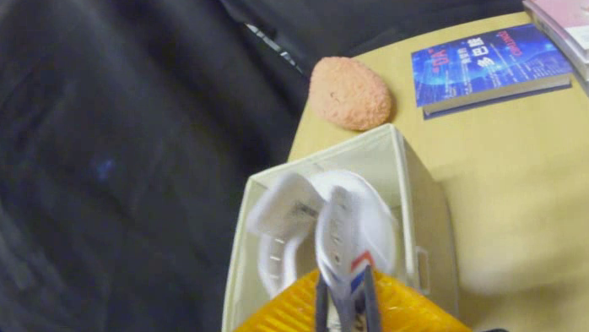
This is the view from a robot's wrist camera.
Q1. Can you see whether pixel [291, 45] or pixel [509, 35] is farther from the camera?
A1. Pixel [291, 45] is further away.

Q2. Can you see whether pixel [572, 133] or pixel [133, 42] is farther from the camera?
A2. Pixel [133, 42] is further away.

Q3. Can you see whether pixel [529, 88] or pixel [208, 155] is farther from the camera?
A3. Pixel [208, 155] is further away.

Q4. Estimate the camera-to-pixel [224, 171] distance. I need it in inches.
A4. Close to 26.1 in.

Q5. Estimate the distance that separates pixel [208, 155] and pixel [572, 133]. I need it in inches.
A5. Looks like 27.5 in.

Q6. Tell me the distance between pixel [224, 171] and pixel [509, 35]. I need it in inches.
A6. roughly 27.4 in

